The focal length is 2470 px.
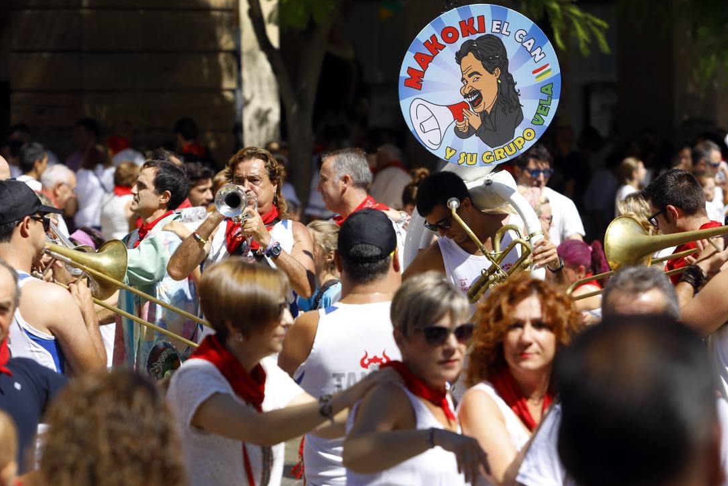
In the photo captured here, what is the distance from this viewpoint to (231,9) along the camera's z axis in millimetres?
24464

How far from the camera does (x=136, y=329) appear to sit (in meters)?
11.4

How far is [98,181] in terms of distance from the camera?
1899 centimetres

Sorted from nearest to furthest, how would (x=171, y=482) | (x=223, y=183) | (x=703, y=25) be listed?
1. (x=171, y=482)
2. (x=223, y=183)
3. (x=703, y=25)

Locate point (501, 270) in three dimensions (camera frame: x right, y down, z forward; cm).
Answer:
(54, 11, 972)

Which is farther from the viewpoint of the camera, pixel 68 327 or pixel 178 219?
pixel 178 219

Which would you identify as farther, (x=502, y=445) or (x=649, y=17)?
(x=649, y=17)

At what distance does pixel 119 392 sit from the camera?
15.5 feet

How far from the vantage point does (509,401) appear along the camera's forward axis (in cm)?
665

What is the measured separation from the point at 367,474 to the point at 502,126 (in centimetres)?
416

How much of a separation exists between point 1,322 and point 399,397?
1151mm

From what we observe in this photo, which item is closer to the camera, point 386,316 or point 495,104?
point 386,316

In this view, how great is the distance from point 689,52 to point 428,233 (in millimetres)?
17658

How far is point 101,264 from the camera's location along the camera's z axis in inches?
379

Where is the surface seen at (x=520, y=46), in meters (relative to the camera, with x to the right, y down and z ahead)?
(0.65, -0.82, 10.25)

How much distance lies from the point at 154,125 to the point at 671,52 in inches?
271

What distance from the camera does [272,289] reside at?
650 centimetres

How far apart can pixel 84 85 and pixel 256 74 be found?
1.92 m

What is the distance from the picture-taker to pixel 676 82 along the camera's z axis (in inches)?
1108

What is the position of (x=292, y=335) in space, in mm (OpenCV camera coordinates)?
(-231, 300, 7990)

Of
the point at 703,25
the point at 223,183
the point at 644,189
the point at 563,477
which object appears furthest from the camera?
the point at 703,25

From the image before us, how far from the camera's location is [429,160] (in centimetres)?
2551

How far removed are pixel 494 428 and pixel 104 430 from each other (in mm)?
1966
